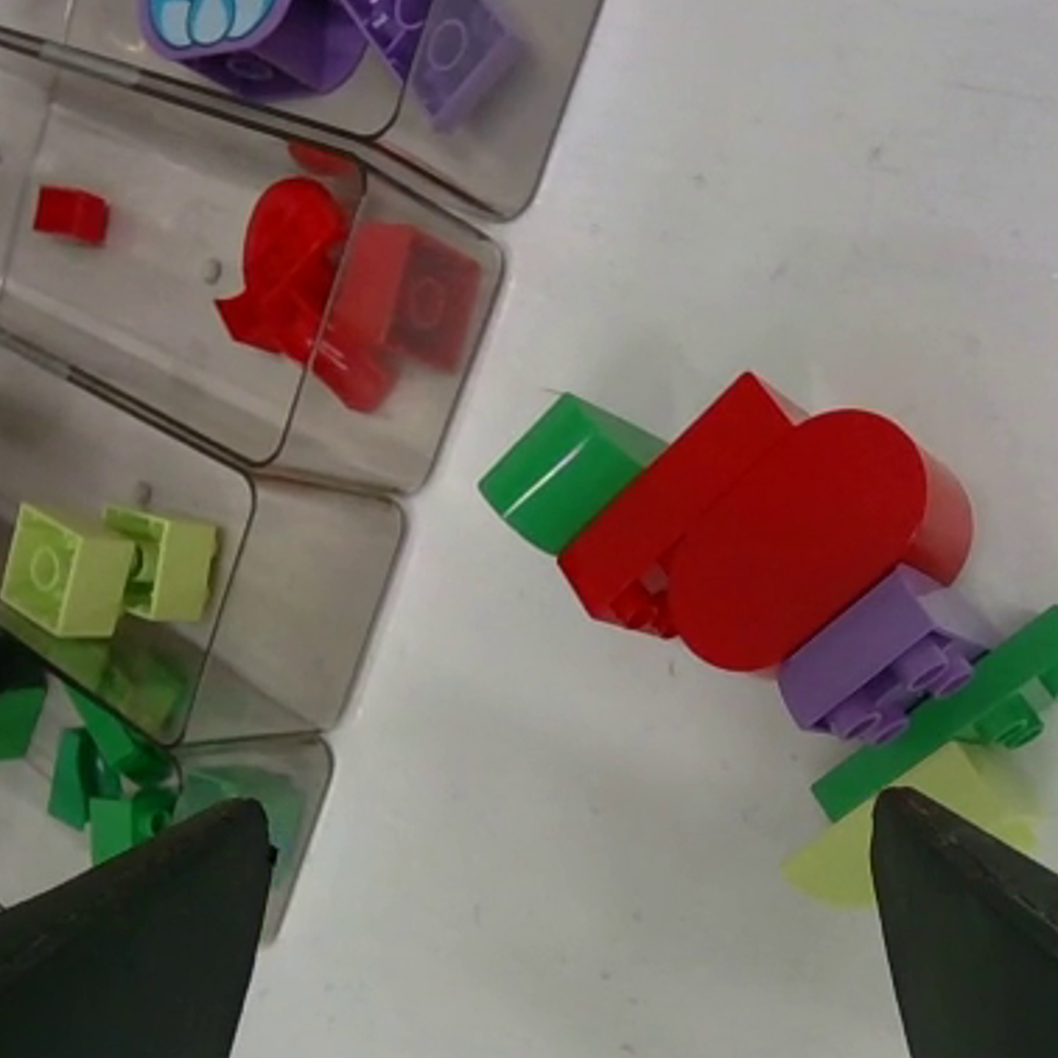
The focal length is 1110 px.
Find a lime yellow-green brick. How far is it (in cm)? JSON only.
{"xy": [174, 552], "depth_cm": 33.7}
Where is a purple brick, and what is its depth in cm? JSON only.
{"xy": [911, 645], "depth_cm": 19.8}
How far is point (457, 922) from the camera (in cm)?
32.1
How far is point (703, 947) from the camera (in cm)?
28.4
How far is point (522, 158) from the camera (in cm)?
29.3
